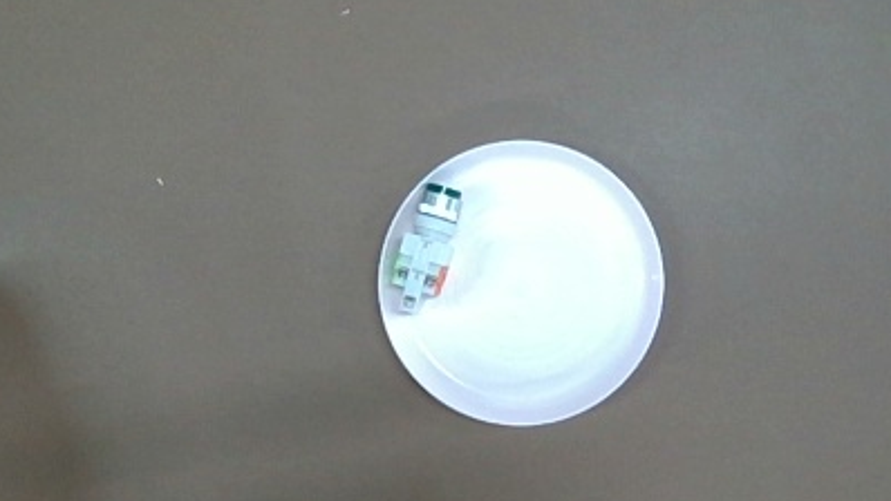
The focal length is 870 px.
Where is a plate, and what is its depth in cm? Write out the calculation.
Position in the image: (538, 327)
Opposite edges: (379, 282), (663, 282)
Size in the image = 663 − 379 = 284 px
Actual size ≈ 18.4 cm
Depth = focal length × actual size ÷ size in the image = 870 × 18.4 ÷ 284 = 56.4 cm
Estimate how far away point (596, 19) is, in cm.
55.9
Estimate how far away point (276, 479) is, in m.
0.596
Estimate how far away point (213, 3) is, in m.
0.567
